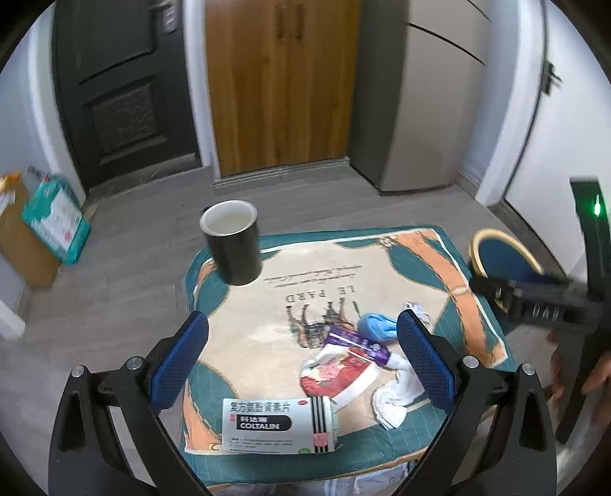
> Which has the lower depth value, the patterned cloth at (x=343, y=275) or the blue mask at (x=376, y=326)?
The blue mask.
> Who's closer to the camera, the white medicine box at (x=278, y=425) or the wooden cabinet at (x=282, y=84)?
The white medicine box.
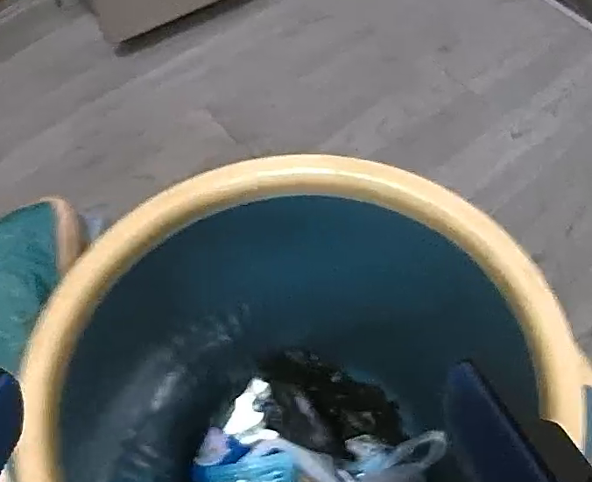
> Which has the lower depth value, the spot at (x=165, y=282) or the spot at (x=327, y=45)?
The spot at (x=165, y=282).
> Who's closer to the camera, the spot at (x=398, y=9) or the spot at (x=200, y=306)?
The spot at (x=200, y=306).
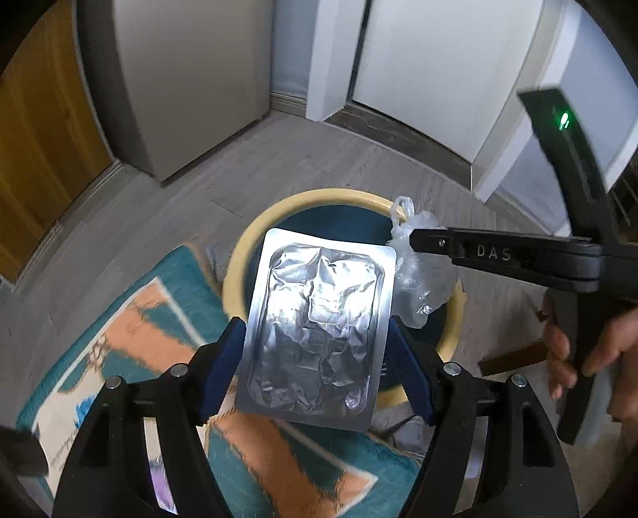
> Which has the lower depth value, the bag at (x=419, y=279) or the round bin at (x=239, y=255)?
The bag.
> Who's closer to the camera, the flat silver foil packet at (x=315, y=331) or the spot at (x=326, y=462)?
The flat silver foil packet at (x=315, y=331).
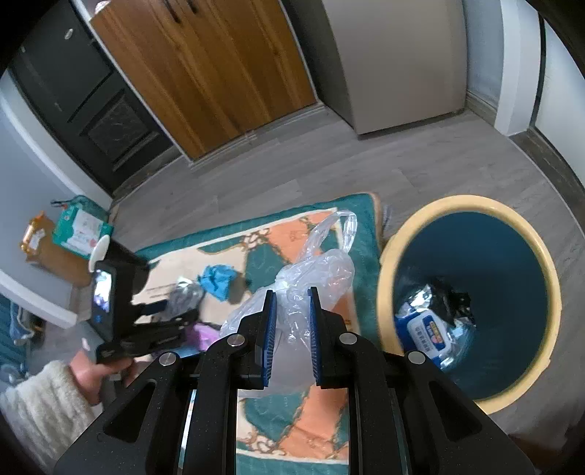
> Which has the lower depth value, the blue bin at (x=476, y=307) or the spot at (x=269, y=432)?
The spot at (x=269, y=432).
> Who's closer to the camera, the spot at (x=278, y=429) or the spot at (x=272, y=73)?
The spot at (x=278, y=429).
